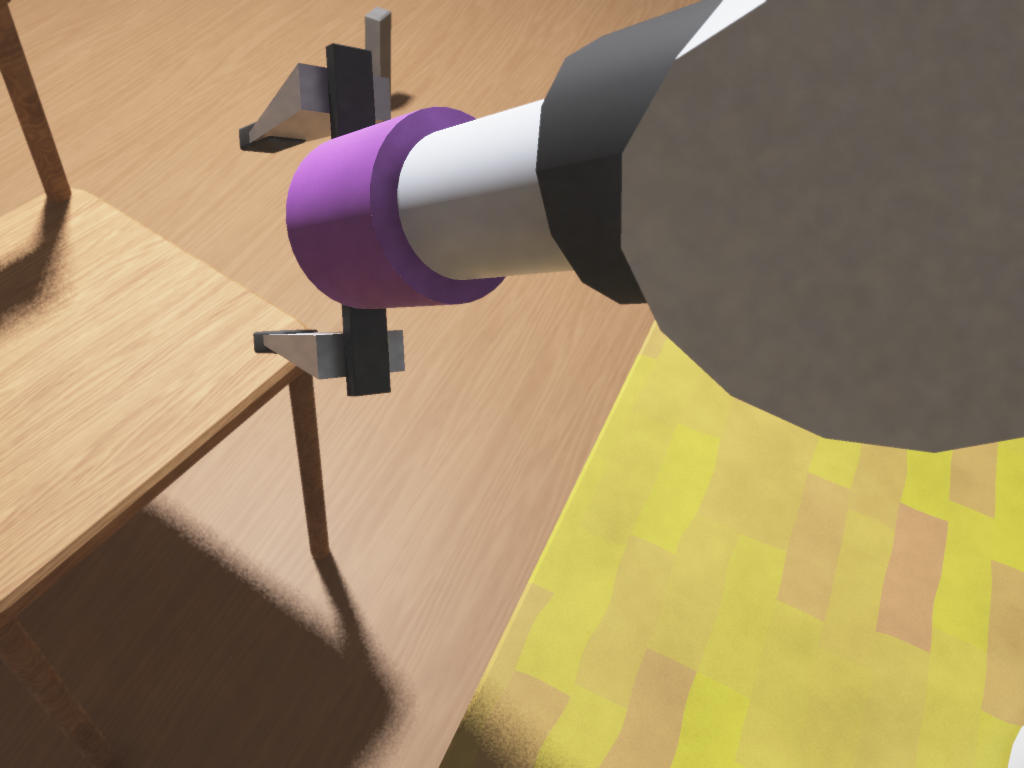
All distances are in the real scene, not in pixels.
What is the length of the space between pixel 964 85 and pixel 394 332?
0.763 ft

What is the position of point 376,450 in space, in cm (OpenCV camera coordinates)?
(-22.2, 10.9, 141.8)

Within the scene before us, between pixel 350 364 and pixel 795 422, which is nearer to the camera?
pixel 795 422

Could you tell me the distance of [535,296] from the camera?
169.4 cm

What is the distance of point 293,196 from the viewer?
0.916ft

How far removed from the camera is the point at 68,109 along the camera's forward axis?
6.260ft

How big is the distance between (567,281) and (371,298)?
147.2 centimetres

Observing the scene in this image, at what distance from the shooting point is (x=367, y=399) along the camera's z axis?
4.868 feet

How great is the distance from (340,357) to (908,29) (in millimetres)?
227

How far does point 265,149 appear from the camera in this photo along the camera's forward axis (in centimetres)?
35.0

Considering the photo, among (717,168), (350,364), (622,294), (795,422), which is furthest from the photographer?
(350,364)

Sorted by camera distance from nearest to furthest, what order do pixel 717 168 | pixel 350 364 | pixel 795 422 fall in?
pixel 717 168, pixel 795 422, pixel 350 364

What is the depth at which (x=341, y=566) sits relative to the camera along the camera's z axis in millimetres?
1278

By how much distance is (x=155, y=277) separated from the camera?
97.9 cm

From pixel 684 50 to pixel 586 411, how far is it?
55.16 inches

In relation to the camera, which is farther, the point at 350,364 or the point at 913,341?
the point at 350,364

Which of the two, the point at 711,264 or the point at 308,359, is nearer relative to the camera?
the point at 711,264

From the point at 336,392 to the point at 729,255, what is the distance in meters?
1.38

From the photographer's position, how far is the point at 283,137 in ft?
1.10

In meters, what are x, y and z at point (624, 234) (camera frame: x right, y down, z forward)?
(0.020, -0.026, 0.152)

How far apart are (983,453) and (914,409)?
0.37 metres

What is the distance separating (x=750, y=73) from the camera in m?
0.12

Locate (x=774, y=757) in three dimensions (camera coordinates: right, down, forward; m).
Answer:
(0.107, 0.152, 0.352)
